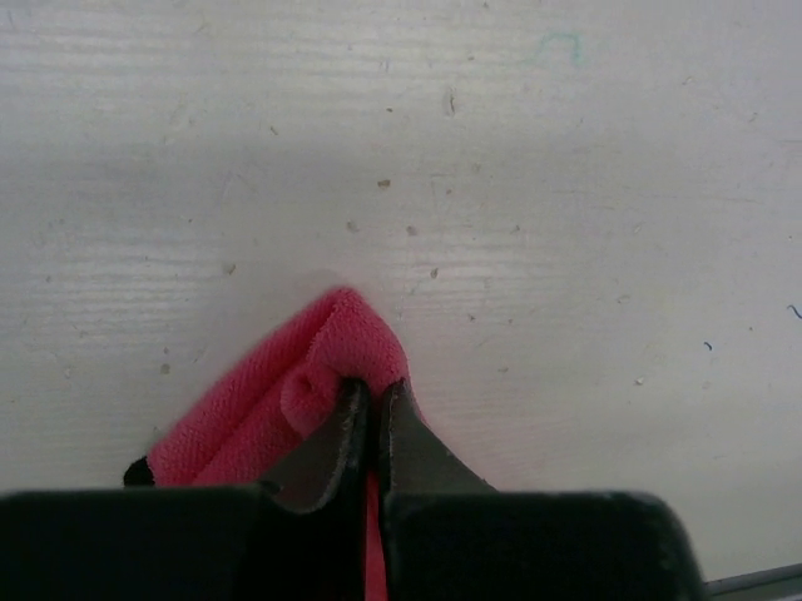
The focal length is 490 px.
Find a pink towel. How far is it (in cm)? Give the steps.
Pixel: (277, 395)
Edge pixels: (153, 478), (385, 323)
Size in pixels = √((385 - 153)² + (478 - 323)²) = 279 px
Actual size ≈ 8.3 cm
Depth = focal length · actual size / size in pixels = 490 · 8.3 / 279 = 14.6 cm
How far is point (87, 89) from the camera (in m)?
0.12
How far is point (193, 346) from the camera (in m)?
0.14
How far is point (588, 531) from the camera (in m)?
0.03
